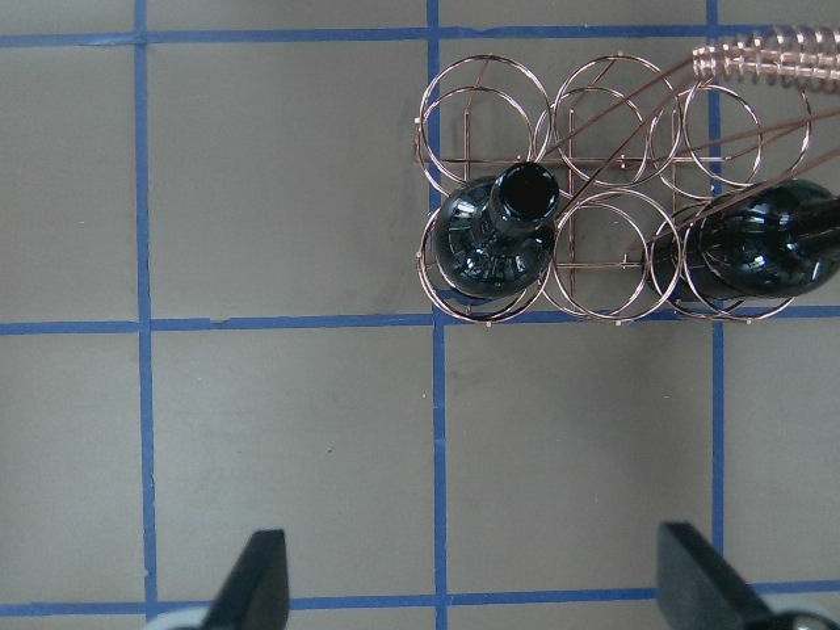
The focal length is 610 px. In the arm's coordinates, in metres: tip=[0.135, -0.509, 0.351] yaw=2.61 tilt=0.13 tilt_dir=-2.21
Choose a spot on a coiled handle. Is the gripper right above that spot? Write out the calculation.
Coiled handle: pixel (792, 55)
Where the gripper would land: (433, 397)
Error right in the image ~ 0.105 m
Error up in the image ~ 0.139 m
Image right, in the arm's axes = (cos(yaw), sin(yaw)) = (cos(2.61), sin(2.61)) = (-0.862, 0.507)
Image up, in the arm's axes = (-sin(yaw), cos(yaw)) = (-0.507, -0.862)
Move = error right * image right + error up * image up = 0.105 * (-0.862, 0.507) + 0.139 * (-0.507, -0.862) = (-0.161, -0.067) m
New position = tip + move = (0.135, -0.509) + (-0.161, -0.067) = (-0.026, -0.576) m
Length of the move = sqrt((-0.161)**2 + (-0.067)**2) = 0.174 m
Lined up (within 0.02 m)? 0.174 >= 0.02, so no
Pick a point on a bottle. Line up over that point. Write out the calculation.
Bottle: pixel (488, 259)
Where the gripper would land: (433, 397)
Error right in the image ~ 0.028 m
Error up in the image ~ 0.094 m
Image right, in the arm's axes = (cos(yaw), sin(yaw)) = (cos(2.61), sin(2.61)) = (-0.862, 0.507)
Image up, in the arm's axes = (-sin(yaw), cos(yaw)) = (-0.507, -0.862)
Move = error right * image right + error up * image up = 0.028 * (-0.862, 0.507) + 0.094 * (-0.507, -0.862) = (-0.072, -0.067) m
New position = tip + move = (0.135, -0.509) + (-0.072, -0.067) = (0.063, -0.576) m
Length of the move = sqrt((-0.072)**2 + (-0.067)**2) = 0.098 m
Lined up already (within 0.02 m)? 0.098 >= 0.02, so no
